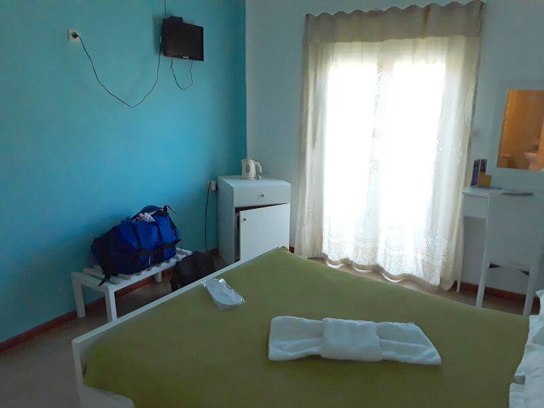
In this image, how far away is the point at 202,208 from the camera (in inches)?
133

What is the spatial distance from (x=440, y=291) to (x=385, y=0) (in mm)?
2252

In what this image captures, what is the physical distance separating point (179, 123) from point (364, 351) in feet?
7.65

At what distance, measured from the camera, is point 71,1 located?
7.26 feet

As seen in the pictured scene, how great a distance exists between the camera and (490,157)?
2730 mm

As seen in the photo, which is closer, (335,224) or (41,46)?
(41,46)

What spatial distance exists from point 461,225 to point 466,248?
0.25m

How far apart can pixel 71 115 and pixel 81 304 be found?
47.6 inches

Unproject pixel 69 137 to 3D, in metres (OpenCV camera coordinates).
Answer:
(-1.23, -0.41, 2.30)

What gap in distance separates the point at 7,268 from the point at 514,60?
3407 millimetres

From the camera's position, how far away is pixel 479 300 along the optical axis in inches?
102

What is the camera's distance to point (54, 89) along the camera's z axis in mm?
2203

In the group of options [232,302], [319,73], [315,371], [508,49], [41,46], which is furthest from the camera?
[319,73]

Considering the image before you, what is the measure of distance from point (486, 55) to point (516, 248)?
1.33 metres

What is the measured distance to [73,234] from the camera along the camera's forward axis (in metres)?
2.42

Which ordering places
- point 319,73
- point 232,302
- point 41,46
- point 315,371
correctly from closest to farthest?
point 315,371 → point 232,302 → point 41,46 → point 319,73

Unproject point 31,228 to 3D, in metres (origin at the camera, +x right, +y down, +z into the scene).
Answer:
(-1.39, 0.14, 2.20)

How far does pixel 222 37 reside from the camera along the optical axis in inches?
128

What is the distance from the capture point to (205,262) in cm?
268

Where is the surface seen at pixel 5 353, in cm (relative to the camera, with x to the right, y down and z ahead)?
(-150, 84, 214)

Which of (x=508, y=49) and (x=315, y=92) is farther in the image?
(x=315, y=92)

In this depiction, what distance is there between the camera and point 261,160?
364 centimetres

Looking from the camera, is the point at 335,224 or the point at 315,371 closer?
the point at 315,371
